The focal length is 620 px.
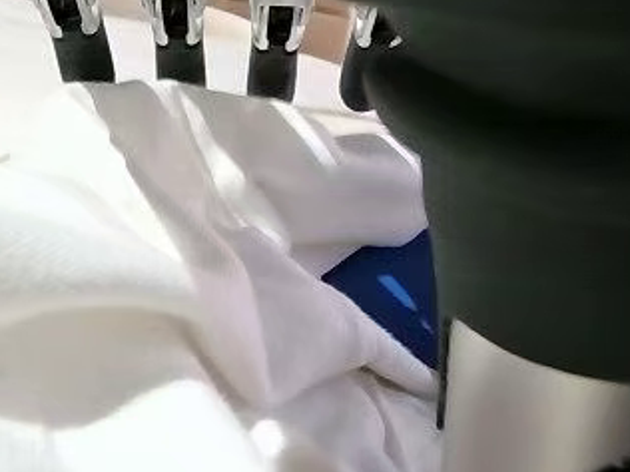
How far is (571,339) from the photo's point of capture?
63 mm

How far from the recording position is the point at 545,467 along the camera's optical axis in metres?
0.073

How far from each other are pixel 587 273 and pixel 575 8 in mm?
23

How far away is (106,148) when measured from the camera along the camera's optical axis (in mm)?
120

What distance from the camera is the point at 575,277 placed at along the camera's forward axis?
59 millimetres

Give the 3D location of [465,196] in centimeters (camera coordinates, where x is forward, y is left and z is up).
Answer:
(6.0, -1.4, 0.4)

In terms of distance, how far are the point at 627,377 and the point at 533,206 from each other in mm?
21

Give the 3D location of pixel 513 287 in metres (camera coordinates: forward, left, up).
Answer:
(0.063, -0.018, -0.005)

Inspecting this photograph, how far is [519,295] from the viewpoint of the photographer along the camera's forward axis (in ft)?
0.206

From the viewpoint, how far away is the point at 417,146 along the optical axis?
0.201ft

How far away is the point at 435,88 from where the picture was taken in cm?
5.9

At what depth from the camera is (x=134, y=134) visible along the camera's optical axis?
12.6 cm

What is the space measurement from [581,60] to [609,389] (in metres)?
0.033

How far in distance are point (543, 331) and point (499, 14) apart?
30 millimetres

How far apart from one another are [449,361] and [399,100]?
0.032m

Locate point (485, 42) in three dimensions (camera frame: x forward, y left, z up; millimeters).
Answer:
(53, -14, 16)

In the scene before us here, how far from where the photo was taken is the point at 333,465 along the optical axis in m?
0.101
